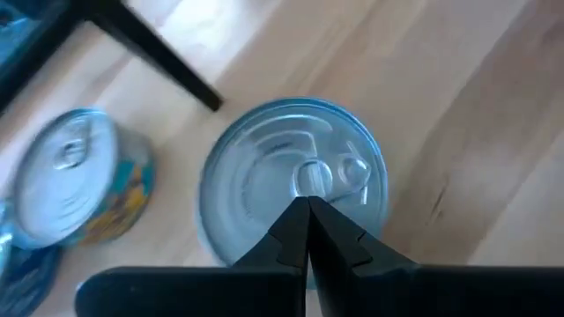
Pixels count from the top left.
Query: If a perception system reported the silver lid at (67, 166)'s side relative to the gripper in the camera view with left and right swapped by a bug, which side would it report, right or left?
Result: Right
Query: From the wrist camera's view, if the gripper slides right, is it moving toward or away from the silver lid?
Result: Away from
